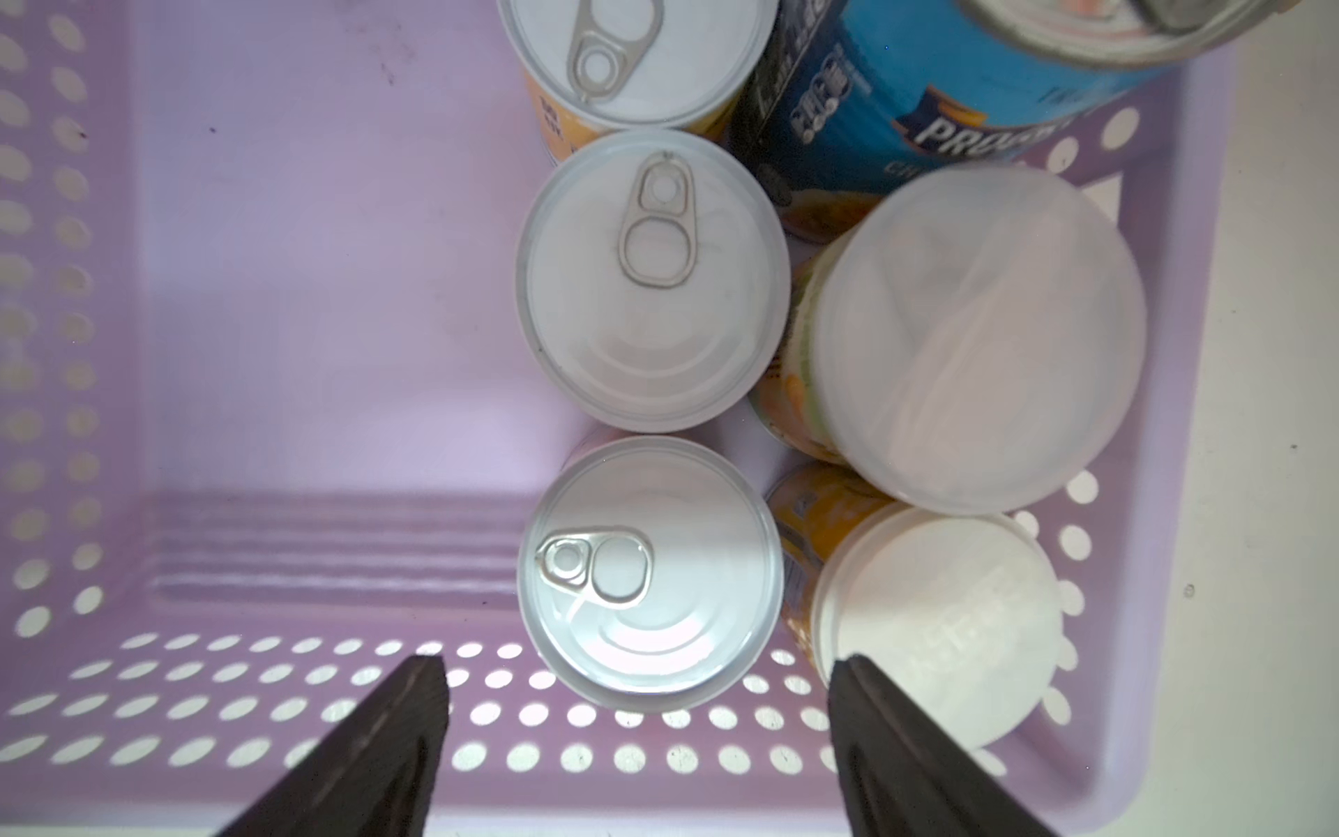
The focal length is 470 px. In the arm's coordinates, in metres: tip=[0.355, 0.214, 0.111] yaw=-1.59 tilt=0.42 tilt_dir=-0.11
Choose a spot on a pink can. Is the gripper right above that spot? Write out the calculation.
Pink can: pixel (649, 572)
Going straight down, the gripper lands at: (643, 595)
Error right in the picture ≈ 0.002 m
Error up in the picture ≈ 0.006 m
Picture right, in the arm's axes = (cos(yaw), sin(yaw)) = (cos(-1.59), sin(-1.59)) = (-0.019, -1.000)
Picture up, in the arm's axes = (-sin(yaw), cos(yaw)) = (1.000, -0.019)
Move = error right × picture right + error up × picture up = 0.002 × (-0.019, -1.000) + 0.006 × (1.000, -0.019) = (0.006, -0.002) m
New position = tip + move = (0.355, 0.214) + (0.006, -0.002) = (0.361, 0.212) m
Distance to move = √(0.006² + (-0.002)²) = 0.006 m
Lined up (within 0.02 m)? 0.006 < 0.02, so yes
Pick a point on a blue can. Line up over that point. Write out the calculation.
Blue can: pixel (942, 79)
Going straight down, the gripper lands at: (643, 595)
Error right in the picture ≈ 0.058 m
Error up in the picture ≈ 0.113 m
Picture right, in the arm's axes = (cos(yaw), sin(yaw)) = (cos(-1.59), sin(-1.59)) = (-0.019, -1.000)
Picture up, in the arm's axes = (-sin(yaw), cos(yaw)) = (1.000, -0.019)
Move = error right × picture right + error up × picture up = 0.058 × (-0.019, -1.000) + 0.113 × (1.000, -0.019) = (0.112, -0.060) m
New position = tip + move = (0.355, 0.214) + (0.112, -0.060) = (0.467, 0.154) m
Distance to move = √(0.112² + (-0.060)²) = 0.127 m
Lined up before moving (within 0.02 m)? 0.127 ≥ 0.02, so no
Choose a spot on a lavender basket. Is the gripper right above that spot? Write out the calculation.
Lavender basket: pixel (217, 731)
Going straight down, the gripper lands at: (643, 595)
Error right in the picture ≈ -0.120 m
Error up in the picture ≈ -0.035 m
Picture right, in the arm's axes = (cos(yaw), sin(yaw)) = (cos(-1.59), sin(-1.59)) = (-0.019, -1.000)
Picture up, in the arm's axes = (-sin(yaw), cos(yaw)) = (1.000, -0.019)
Move = error right × picture right + error up × picture up = -0.120 × (-0.019, -1.000) + (-0.035) × (1.000, -0.019) = (-0.033, 0.121) m
New position = tip + move = (0.355, 0.214) + (-0.033, 0.121) = (0.322, 0.335) m
Distance to move = √((-0.033)² + 0.121²) = 0.125 m
Lined up (within 0.02 m)? 0.125 ≥ 0.02, so no
